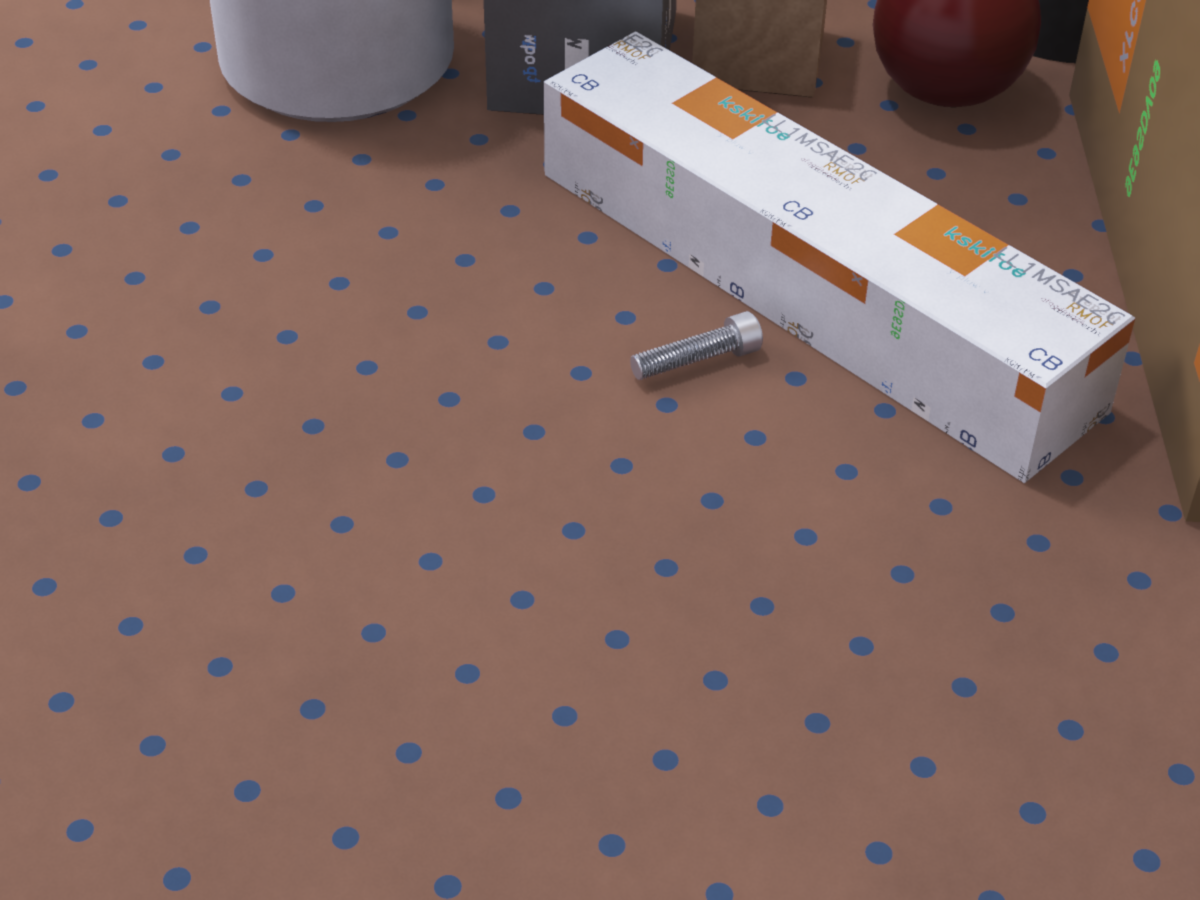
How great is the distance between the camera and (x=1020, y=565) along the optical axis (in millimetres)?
554

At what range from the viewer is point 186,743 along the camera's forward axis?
1.669ft

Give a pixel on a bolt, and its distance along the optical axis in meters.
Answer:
[701,347], 0.604 meters

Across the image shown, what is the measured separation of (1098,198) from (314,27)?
10.41 inches

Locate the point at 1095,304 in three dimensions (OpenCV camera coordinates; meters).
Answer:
(0.141, -0.041, 0.573)

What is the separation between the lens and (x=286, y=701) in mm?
518

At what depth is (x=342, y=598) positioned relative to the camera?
1.782 ft

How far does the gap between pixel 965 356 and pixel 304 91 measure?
25.1 centimetres

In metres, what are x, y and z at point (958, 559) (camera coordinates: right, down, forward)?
(0.099, 0.030, 0.556)

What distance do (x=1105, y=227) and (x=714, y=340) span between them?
14.6 cm

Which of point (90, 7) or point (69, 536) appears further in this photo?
point (90, 7)

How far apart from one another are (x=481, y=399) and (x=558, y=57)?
0.15 m

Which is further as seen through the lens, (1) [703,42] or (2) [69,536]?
(1) [703,42]

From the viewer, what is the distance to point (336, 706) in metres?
0.52

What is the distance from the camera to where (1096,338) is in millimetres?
563

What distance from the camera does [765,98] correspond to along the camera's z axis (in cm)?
70.9

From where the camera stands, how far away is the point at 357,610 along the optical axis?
54.0 centimetres

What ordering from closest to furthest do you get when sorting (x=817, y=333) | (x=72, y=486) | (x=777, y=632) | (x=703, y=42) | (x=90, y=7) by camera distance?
(x=777, y=632) → (x=72, y=486) → (x=817, y=333) → (x=703, y=42) → (x=90, y=7)
